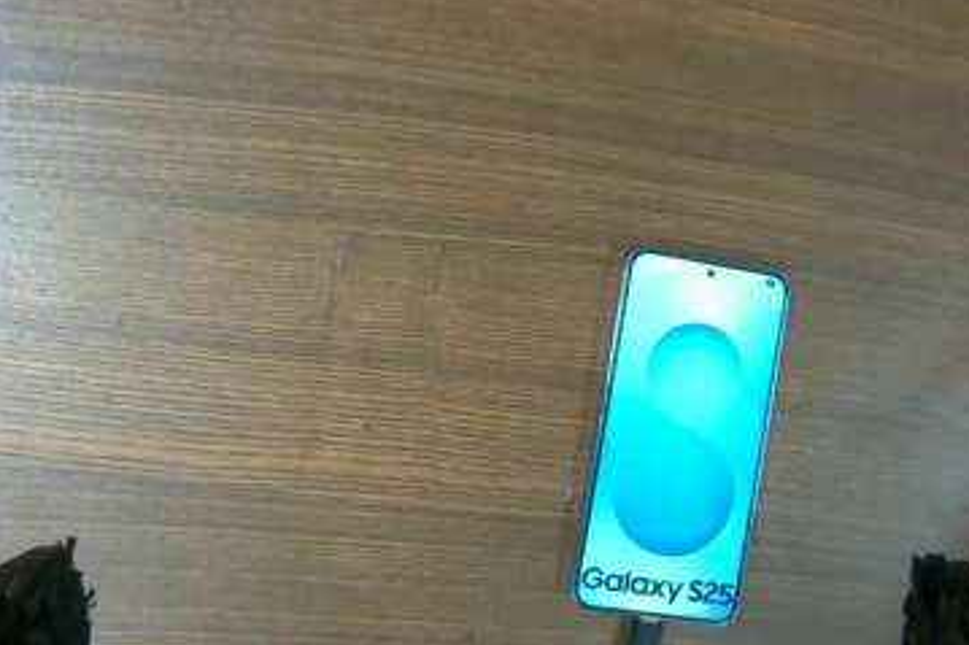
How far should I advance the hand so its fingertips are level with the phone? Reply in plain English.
Along the gripper's pointing direction, the phone lies ahead of the fingertips by 0.228 m.

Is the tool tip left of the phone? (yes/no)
Yes

